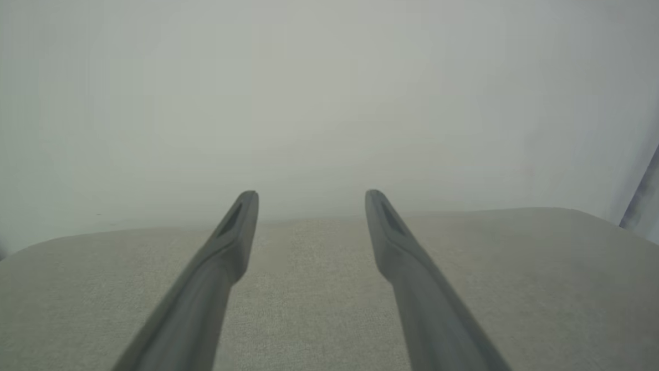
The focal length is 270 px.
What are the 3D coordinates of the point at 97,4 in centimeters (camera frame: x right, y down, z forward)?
(-41.7, -32.7, 44.9)

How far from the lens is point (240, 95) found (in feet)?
1.828

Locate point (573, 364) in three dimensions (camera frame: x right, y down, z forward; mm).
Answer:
(230, 169, 251)

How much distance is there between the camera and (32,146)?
0.518m

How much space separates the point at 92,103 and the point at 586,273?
34.81 inches

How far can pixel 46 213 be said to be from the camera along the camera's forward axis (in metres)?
0.582

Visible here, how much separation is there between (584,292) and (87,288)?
0.606 metres

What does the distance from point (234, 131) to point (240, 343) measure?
441 millimetres

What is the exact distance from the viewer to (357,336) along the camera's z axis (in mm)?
268

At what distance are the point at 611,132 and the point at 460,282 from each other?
843 millimetres

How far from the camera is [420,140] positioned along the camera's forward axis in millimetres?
676

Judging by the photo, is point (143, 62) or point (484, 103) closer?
point (143, 62)

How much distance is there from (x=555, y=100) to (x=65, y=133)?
1.152 m

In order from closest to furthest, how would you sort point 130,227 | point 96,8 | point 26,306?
point 26,306
point 96,8
point 130,227

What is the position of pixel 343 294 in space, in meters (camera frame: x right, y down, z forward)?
(0.017, 0.126, 0.317)

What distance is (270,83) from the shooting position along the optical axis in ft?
1.834

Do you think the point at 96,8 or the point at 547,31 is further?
the point at 547,31

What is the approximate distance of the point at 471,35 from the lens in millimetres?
602

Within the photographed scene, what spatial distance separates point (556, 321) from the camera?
0.294 meters

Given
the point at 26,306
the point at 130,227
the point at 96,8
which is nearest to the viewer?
the point at 26,306

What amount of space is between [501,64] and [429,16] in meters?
0.220

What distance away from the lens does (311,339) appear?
0.862ft

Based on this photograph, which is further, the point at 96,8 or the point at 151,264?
the point at 96,8
